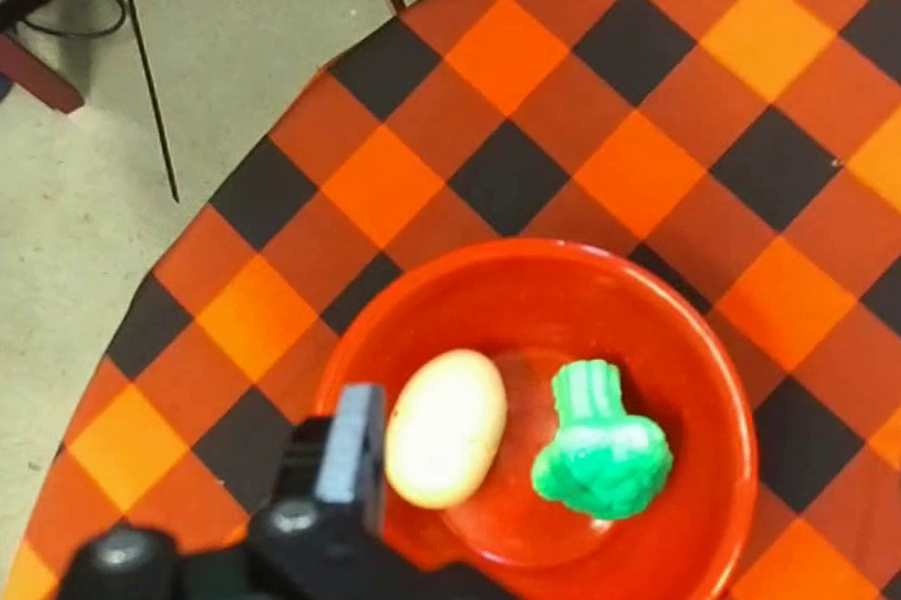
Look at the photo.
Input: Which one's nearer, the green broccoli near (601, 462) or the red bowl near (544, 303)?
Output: The green broccoli, by the look of it.
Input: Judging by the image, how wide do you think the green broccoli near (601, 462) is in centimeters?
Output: Close to 4.0 centimetres.
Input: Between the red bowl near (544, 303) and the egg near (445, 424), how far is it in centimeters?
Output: Roughly 6.5 centimetres.
